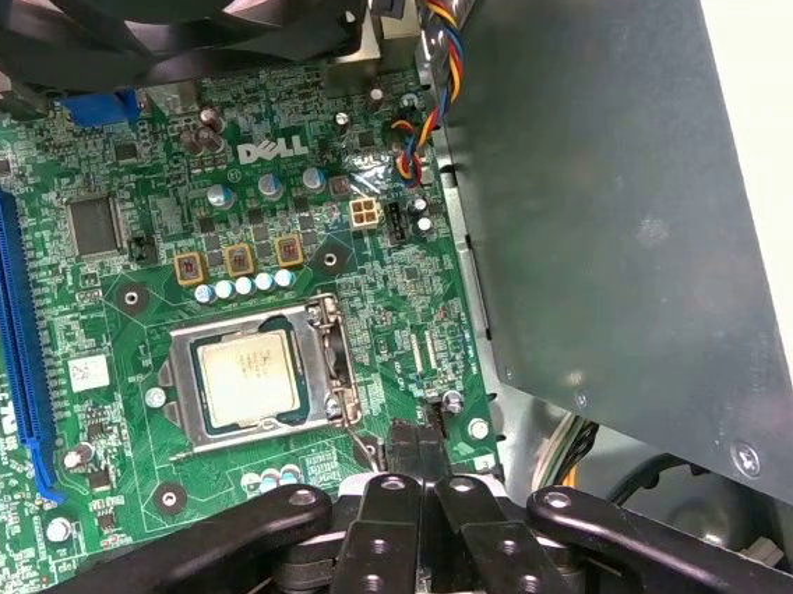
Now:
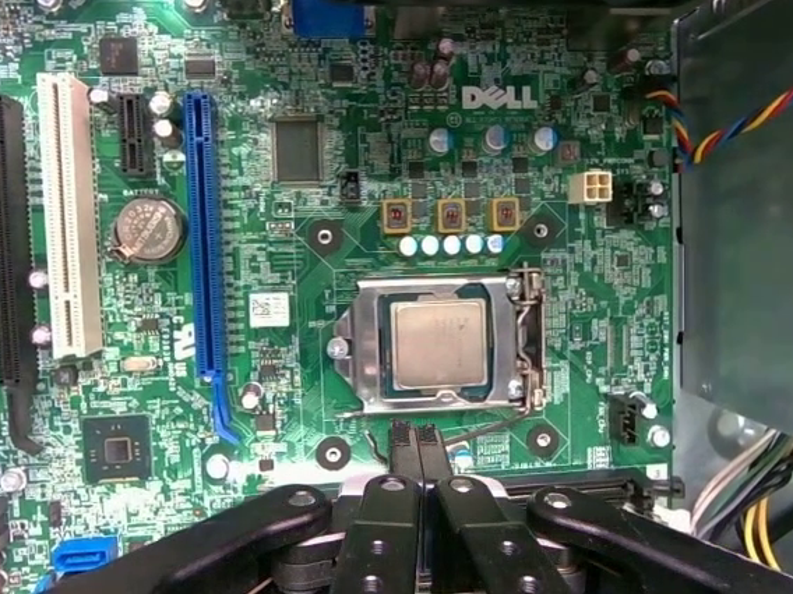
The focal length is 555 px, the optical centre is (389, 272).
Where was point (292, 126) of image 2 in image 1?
[85, 205]
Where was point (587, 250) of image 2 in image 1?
[377, 269]
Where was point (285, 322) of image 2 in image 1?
[105, 382]
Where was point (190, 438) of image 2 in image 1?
[28, 507]
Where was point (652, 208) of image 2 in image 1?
[420, 222]
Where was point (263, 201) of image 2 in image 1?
[70, 275]
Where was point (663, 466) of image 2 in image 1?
[490, 456]
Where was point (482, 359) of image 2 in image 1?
[290, 384]
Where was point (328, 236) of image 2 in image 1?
[135, 297]
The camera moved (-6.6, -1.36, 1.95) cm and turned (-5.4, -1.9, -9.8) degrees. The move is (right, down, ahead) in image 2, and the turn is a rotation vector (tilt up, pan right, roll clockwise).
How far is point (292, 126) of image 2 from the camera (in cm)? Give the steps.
In image 1: (85, 205)
Lens distortion: small
Corrected for the turn = (85, 205) rotated by (5.4, 1.9, 9.8) degrees = (123, 103)
Parallax in x = 123 - 292 = -169 px
Pixels from centre = 123 - 389 = -266 px
Depth = (focal length · move right - pixels from centre · move ahead) / parallax = (555 · (-6.6) - (-266) · 1.95) / (-169) = (-3663 - (-518.7)) / (-169) = -3144.3 / (-169) = 18.6 cm
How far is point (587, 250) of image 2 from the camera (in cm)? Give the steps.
In image 1: (377, 269)
Lens distortion: small
Corrected for the turn = (377, 269) rotated by (5.4, 1.9, 9.8) degrees = (400, 216)
Parallax in x = 400 - 587 = -187 px
Pixels from centre = 400 - 389 = 11 px
Depth = (focal length · move right - pixels from centre · move ahead) / parallax = (555 · (-6.6) - 11 · 1.95) / (-187) = (-3663 - 21.45) / (-187) = -3684.45 / (-187) = 19.7 cm
